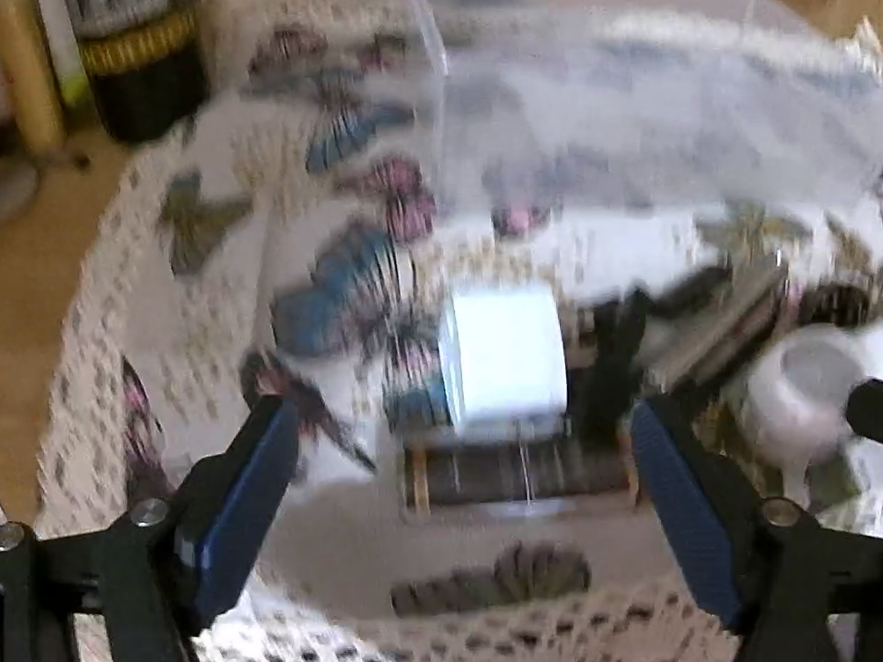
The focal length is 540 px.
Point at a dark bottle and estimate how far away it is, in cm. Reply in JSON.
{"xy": [121, 5], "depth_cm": 19.5}
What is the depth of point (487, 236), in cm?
21.6
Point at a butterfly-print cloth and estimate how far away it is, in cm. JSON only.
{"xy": [375, 629], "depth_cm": 11.1}
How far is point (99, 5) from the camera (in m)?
0.189
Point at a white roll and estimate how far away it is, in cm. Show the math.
Pixel: (502, 339)
Endpoints: (493, 288), (511, 418)
Span in pixels = √((511 - 493)² + (418 - 288)²) = 131 px
Real span ≈ 3.6 cm
Depth = focal length × real span / span in pixels = 540 × 3.6 / 131 = 14.8 cm
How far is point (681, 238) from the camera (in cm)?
22.7
